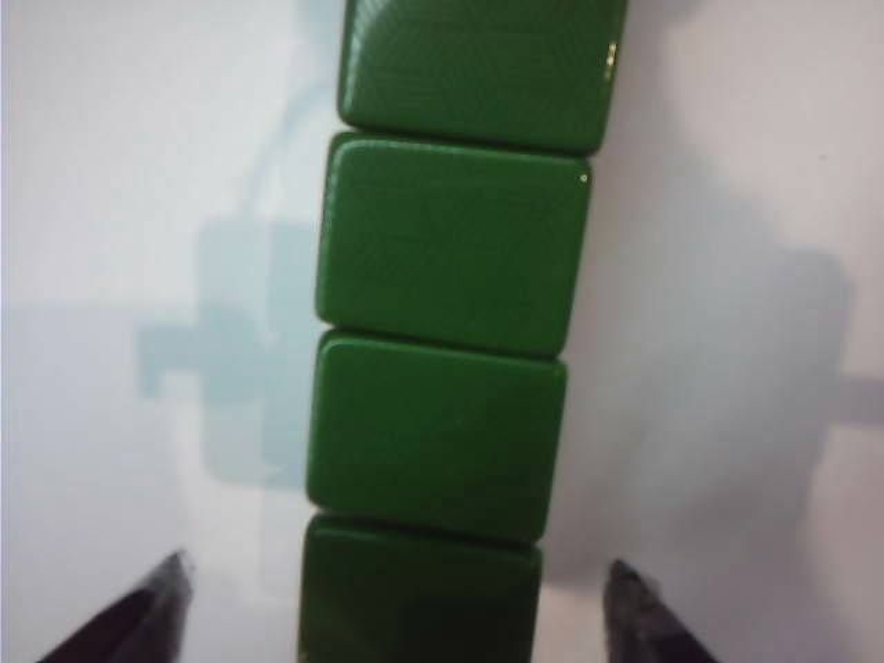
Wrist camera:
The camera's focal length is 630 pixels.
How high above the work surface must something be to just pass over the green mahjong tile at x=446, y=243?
4.5 cm.
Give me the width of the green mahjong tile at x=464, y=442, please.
4.3 cm.
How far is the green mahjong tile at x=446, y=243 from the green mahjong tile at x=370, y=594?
6.6 cm.
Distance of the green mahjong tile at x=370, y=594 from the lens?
11.6 cm.
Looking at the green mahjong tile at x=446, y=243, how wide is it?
4.3 cm.
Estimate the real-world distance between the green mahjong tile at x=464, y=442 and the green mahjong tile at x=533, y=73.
6.1 cm.
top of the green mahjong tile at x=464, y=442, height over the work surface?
4.5 cm.
